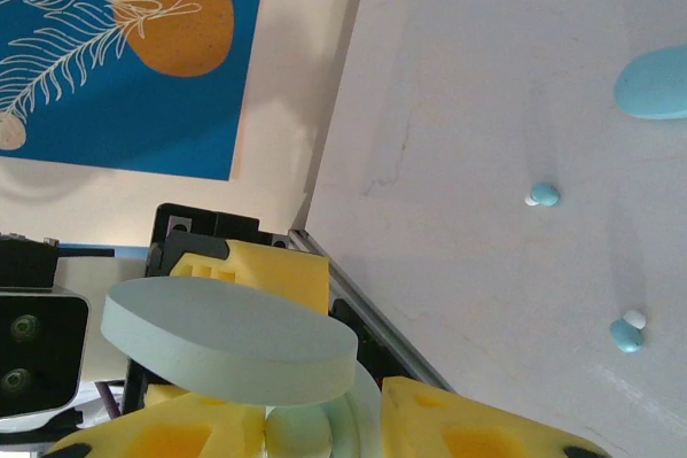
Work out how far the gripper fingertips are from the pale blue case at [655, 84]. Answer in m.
Around 0.298 m to the pale blue case at [655, 84].

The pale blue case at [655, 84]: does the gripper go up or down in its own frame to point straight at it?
For pointing at the pale blue case at [655, 84], the required vertical shift in gripper coordinates is up.

